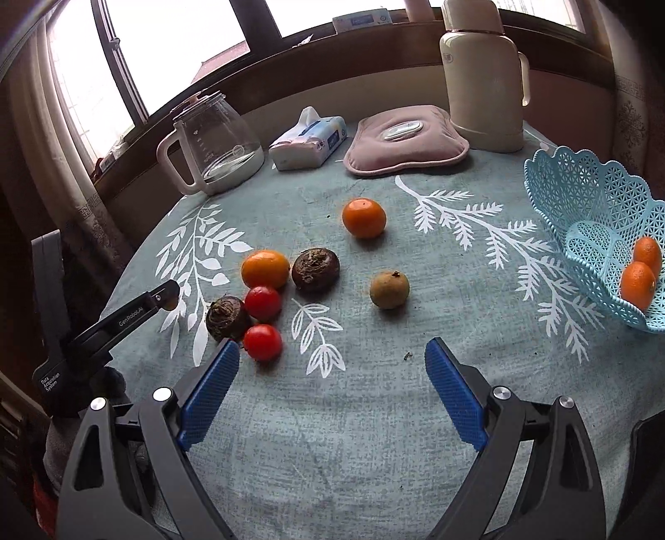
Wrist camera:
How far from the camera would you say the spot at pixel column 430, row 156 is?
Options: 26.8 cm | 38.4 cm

26.8 cm

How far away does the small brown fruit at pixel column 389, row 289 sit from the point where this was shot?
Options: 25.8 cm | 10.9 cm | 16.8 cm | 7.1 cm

16.8 cm

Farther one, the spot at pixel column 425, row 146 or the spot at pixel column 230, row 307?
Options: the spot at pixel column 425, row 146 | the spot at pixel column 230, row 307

the spot at pixel column 425, row 146

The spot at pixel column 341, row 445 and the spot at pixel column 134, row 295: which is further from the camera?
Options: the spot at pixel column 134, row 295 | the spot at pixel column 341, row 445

the spot at pixel column 134, row 295

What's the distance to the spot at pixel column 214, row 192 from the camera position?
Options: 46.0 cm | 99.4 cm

46.0 cm

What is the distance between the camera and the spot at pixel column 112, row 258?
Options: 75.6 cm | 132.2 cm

75.6 cm

